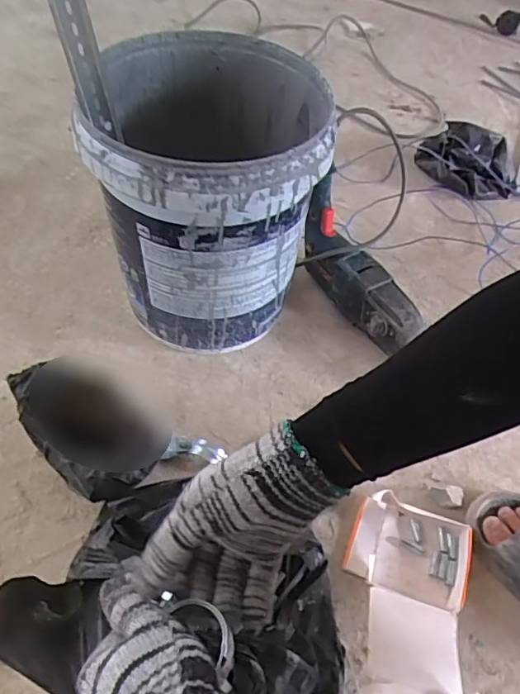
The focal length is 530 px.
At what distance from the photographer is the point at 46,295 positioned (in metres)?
0.889

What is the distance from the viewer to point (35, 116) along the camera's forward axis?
121.8 cm

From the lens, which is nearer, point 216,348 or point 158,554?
point 158,554

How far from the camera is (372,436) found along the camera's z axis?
35.4cm

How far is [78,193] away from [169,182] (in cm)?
60.5

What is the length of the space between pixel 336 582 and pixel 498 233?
73.5 centimetres

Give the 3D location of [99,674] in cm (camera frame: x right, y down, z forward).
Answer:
(-9.3, 19.0, 30.8)

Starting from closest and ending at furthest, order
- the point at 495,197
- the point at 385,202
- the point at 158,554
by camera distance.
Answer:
1. the point at 158,554
2. the point at 385,202
3. the point at 495,197

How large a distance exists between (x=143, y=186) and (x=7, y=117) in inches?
34.80

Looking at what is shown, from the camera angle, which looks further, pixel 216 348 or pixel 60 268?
pixel 60 268

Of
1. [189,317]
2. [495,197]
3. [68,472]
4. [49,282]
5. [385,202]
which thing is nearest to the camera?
[68,472]

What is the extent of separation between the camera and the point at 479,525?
66.6cm

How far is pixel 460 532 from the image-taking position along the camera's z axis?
0.661m

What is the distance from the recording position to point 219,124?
0.806 metres

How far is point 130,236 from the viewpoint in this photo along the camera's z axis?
0.667 m

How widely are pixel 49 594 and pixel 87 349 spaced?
36.6 cm

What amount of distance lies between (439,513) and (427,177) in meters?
0.742

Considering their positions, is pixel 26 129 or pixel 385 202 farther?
pixel 26 129

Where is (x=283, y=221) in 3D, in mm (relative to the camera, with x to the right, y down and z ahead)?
(28, -152, 641)

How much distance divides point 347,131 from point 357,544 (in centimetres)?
96.5

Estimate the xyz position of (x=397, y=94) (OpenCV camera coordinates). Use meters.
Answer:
(0.366, -0.671, 1.408)

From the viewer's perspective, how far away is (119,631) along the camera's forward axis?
33.6 cm

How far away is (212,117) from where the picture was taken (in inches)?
31.55
